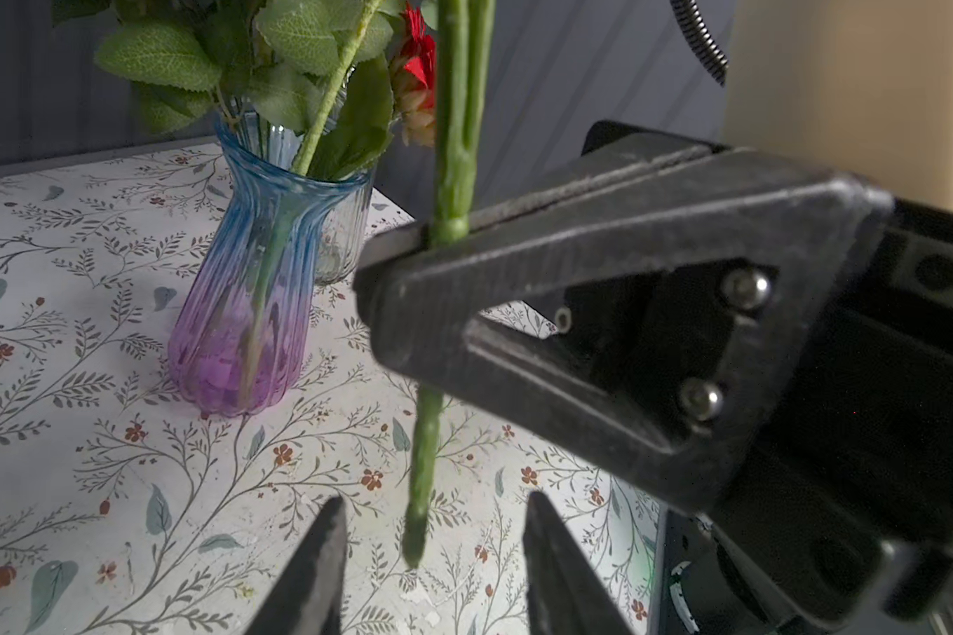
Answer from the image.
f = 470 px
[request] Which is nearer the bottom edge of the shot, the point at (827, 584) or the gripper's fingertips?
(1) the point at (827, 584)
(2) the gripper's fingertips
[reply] (1)
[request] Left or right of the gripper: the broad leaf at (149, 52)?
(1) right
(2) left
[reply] (2)
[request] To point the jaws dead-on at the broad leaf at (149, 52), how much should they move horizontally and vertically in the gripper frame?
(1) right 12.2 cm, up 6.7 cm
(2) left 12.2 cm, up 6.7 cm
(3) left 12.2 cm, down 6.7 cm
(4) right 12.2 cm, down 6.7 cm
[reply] (2)
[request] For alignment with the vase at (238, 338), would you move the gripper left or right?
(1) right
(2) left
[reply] (2)
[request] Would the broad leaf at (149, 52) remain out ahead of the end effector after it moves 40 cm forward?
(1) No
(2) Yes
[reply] (1)
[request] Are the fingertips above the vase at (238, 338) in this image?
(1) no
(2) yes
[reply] (1)
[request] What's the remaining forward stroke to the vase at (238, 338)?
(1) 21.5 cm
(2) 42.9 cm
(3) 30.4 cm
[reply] (1)
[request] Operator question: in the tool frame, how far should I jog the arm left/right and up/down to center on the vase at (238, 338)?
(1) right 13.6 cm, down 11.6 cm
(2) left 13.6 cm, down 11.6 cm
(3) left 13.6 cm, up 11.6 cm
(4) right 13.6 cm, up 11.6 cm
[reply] (2)
